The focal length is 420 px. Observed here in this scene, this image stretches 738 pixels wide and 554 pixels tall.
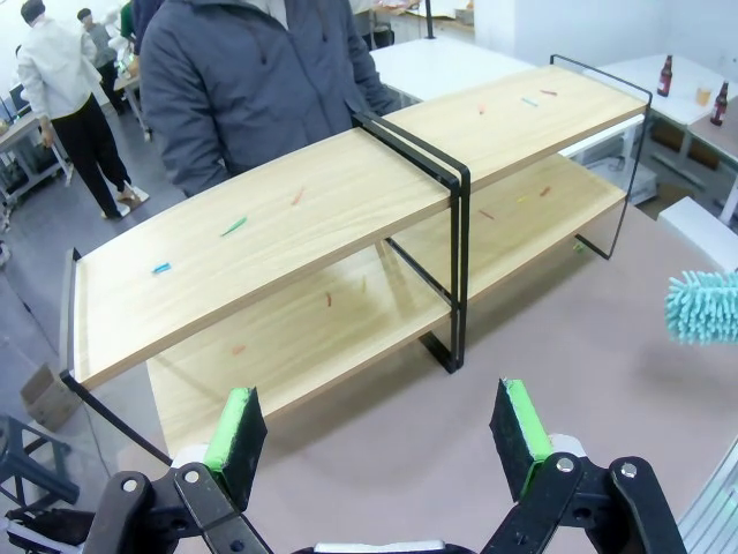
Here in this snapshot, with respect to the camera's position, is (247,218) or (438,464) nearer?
(247,218)

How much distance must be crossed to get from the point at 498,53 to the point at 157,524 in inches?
77.20

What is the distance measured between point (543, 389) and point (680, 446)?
0.255 meters

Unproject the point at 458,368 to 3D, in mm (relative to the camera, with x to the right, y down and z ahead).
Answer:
(141, 135, 642)

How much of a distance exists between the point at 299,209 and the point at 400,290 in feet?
0.681

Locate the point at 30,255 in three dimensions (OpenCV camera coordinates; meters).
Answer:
(-2.452, -0.200, 2.325)

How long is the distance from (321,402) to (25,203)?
13.189 feet

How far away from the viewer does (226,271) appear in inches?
14.54

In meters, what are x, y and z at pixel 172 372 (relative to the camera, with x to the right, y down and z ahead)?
(-0.271, 0.123, 0.526)

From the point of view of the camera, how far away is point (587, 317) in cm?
66.9

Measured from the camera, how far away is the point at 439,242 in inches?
24.23

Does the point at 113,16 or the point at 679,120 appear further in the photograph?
the point at 113,16

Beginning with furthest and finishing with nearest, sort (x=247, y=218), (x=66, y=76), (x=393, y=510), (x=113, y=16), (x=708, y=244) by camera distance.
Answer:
(x=113, y=16) → (x=66, y=76) → (x=708, y=244) → (x=393, y=510) → (x=247, y=218)

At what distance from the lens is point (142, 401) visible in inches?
57.06

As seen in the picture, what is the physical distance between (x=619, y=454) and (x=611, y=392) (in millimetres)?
104

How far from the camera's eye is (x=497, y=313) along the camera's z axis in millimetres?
706

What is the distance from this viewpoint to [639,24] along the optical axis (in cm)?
177.4

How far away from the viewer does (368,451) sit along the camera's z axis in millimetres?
576

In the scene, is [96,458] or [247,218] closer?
[247,218]

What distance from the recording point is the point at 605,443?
519mm

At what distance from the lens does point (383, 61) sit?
5.418 feet

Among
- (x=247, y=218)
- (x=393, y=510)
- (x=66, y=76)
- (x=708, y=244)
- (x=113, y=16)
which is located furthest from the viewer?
(x=113, y=16)

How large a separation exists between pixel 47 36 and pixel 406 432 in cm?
218.7
